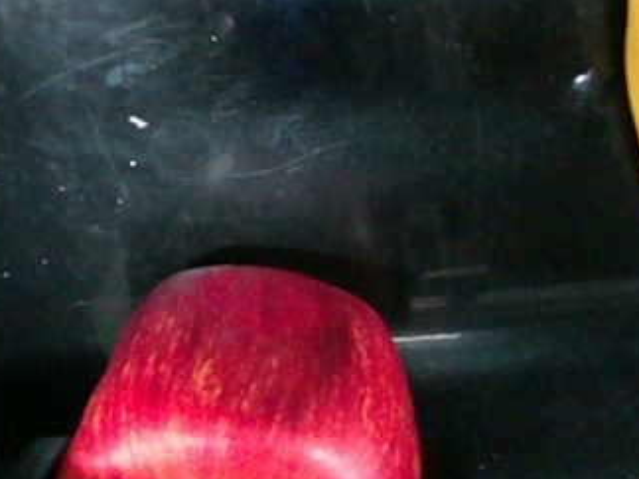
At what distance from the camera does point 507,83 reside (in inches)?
6.14

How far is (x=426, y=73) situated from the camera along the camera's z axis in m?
0.15

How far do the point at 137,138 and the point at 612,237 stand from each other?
0.11 metres

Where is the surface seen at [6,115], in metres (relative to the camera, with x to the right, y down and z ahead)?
(-0.066, -0.026, 0.157)

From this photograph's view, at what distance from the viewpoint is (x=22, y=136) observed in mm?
159

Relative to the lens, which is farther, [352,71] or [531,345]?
[531,345]

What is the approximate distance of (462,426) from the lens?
193mm

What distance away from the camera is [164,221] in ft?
0.55

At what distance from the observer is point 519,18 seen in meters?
0.15

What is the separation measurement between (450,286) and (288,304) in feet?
0.14

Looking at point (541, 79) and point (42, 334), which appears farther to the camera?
point (42, 334)

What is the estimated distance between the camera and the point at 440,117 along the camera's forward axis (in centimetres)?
15.9

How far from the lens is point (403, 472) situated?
130 millimetres

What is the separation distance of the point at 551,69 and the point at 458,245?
1.69 inches

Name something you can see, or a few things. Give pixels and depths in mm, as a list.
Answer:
- small red apple (239, 446): 123 mm

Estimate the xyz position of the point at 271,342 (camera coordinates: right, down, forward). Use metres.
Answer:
(-0.009, 0.018, 0.141)

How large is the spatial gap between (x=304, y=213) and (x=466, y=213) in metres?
0.04

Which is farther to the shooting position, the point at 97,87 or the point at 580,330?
the point at 580,330
